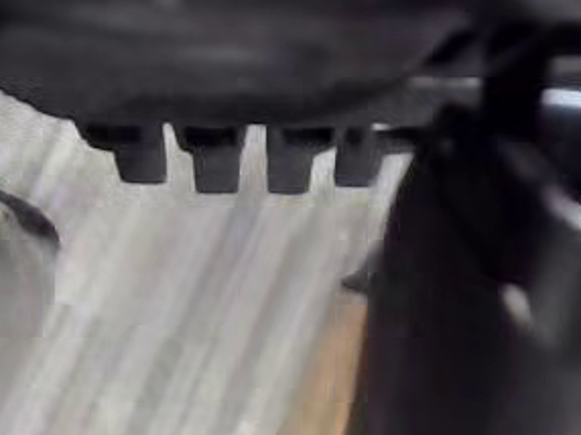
<question>The surface at column 301, row 358 vs the surface at column 386, row 88: how much deeper into the scene is the first? Answer in meters.</question>
<answer>0.777 m</answer>
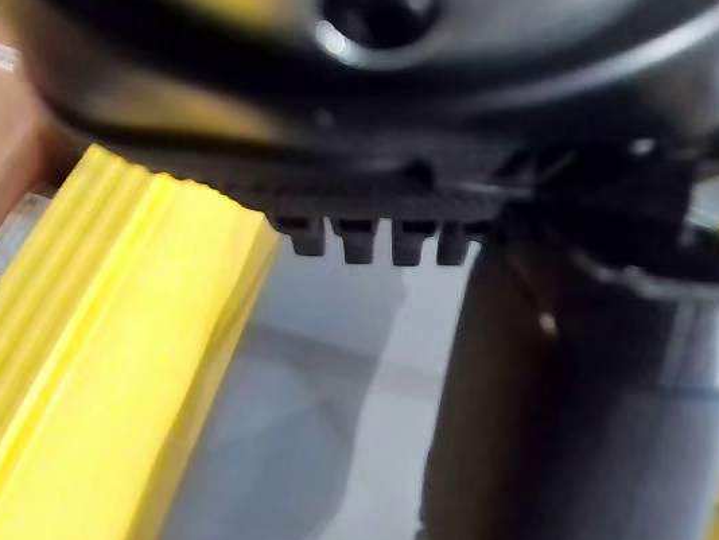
<question>The surface at column 6, row 509 vs the surface at column 702, row 38: how much deeper into the scene is the first? Answer in meters.</question>
<answer>0.159 m</answer>
